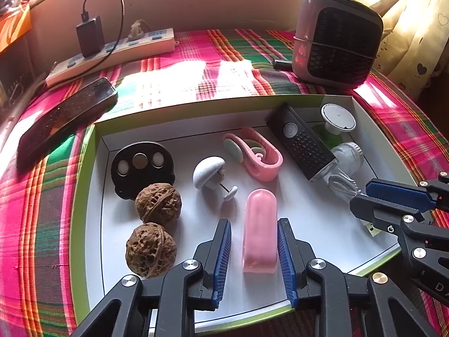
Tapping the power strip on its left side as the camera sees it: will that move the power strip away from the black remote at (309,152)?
No
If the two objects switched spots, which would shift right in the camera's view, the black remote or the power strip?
The power strip
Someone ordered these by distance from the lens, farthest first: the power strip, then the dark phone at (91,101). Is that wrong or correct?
Correct
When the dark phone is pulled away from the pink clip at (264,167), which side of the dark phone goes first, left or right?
Left
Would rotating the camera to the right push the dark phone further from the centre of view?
Yes
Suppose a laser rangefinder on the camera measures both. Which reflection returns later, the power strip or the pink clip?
The power strip
